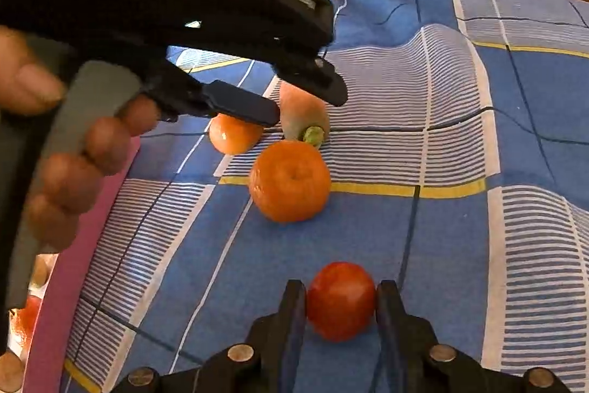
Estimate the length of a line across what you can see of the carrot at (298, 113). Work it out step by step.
Real size: about 3.1 cm
Edges: (280, 109), (329, 121)
Size in pixels = sqrt((329 - 280)^2 + (121 - 109)^2) = 50 px
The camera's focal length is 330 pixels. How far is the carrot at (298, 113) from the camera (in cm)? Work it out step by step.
Distance = focal length * real size / size in pixels = 330 * 3.1 / 50 = 20.5 cm
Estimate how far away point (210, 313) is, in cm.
14.6
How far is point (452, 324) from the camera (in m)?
0.12
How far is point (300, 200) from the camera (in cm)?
15.3
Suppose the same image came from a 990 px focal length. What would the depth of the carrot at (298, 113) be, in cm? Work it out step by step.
Distance = focal length * real size / size in pixels = 990 * 3.1 / 50 = 61.4 cm
